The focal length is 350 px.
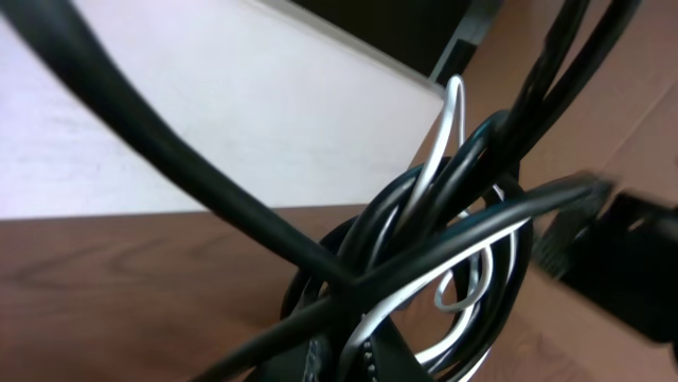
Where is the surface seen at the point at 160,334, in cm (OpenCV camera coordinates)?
(-20.7, 16.4, 39.1)

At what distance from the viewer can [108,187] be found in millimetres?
481

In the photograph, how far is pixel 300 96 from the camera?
2.034 ft

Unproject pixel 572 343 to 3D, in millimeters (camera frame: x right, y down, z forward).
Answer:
(541, 356, 799)

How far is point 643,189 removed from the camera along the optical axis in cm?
71.1

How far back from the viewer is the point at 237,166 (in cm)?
61.5

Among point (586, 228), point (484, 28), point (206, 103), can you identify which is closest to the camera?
point (586, 228)

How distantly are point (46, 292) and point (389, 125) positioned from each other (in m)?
0.715

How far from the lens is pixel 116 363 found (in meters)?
0.344

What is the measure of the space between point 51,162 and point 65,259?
0.119 meters

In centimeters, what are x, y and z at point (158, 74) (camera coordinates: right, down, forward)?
(-23.7, -15.0, 44.1)

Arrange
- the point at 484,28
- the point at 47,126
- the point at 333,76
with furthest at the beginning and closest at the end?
the point at 484,28 → the point at 333,76 → the point at 47,126

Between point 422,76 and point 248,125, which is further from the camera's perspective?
point 422,76

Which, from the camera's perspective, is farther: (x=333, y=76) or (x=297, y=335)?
(x=333, y=76)

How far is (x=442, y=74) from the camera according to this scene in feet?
3.235

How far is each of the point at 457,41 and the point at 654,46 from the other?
16.82 inches

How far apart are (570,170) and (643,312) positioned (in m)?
0.736

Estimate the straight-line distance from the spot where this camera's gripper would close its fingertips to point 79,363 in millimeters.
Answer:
368

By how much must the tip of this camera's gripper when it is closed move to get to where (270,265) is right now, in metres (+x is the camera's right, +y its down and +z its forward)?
(-0.120, 0.092, 0.489)

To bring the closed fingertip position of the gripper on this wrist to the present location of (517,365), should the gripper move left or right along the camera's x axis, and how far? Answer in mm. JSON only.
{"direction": "right", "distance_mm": 350}

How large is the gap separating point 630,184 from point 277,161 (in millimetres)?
745

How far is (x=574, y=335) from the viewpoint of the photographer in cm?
79.6

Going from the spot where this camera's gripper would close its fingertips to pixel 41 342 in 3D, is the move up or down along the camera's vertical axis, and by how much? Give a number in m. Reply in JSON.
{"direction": "down", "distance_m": 0.112}

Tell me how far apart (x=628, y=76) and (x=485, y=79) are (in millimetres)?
298

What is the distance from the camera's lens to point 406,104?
0.861 m

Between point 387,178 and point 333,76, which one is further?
point 387,178

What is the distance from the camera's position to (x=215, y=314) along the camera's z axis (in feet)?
1.473
